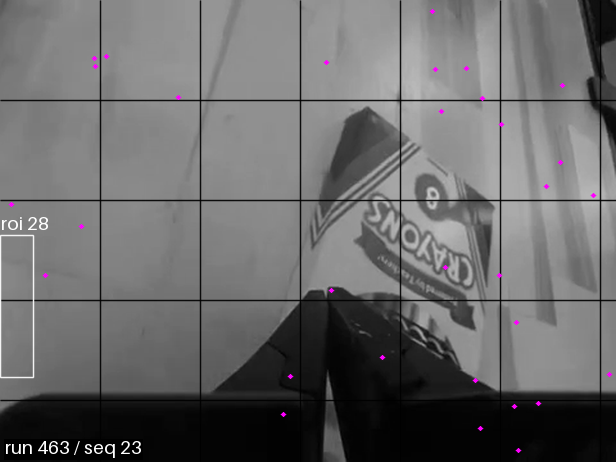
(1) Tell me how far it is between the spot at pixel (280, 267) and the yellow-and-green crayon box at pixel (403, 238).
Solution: 4.6 centimeters
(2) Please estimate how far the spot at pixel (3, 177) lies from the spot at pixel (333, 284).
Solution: 8.8 centimeters
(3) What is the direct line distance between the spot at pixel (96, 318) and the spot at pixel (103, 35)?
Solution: 7.8 centimeters
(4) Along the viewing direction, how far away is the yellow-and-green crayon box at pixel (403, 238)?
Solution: 14.4 centimeters
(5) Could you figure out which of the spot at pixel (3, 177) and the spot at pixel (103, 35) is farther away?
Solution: The spot at pixel (103, 35)
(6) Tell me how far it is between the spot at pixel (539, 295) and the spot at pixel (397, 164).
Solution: 10.4 centimeters
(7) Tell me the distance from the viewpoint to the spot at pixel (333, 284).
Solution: 12.4 centimeters
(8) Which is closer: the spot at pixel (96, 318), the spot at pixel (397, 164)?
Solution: The spot at pixel (96, 318)
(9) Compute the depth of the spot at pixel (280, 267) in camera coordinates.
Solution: 12.4 centimeters
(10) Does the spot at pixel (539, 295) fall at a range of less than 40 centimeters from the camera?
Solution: Yes
